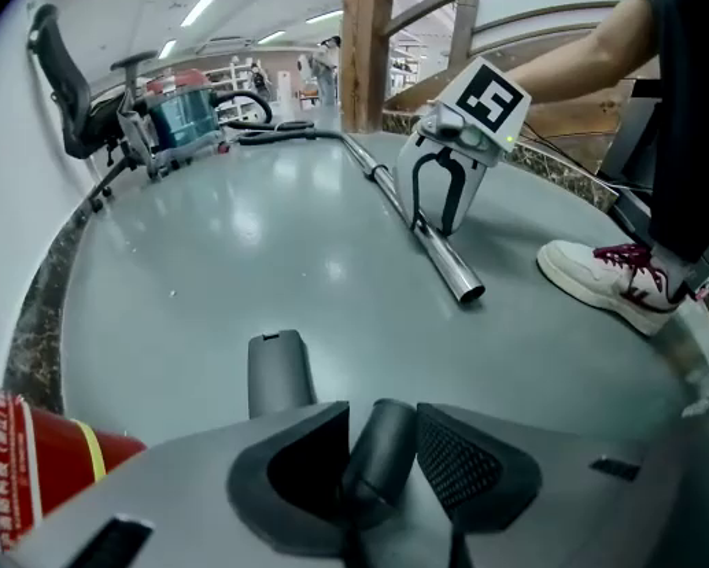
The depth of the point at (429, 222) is 27.0 cm.
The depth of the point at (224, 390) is 15.8 cm.
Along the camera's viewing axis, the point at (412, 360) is 17.3 cm out.
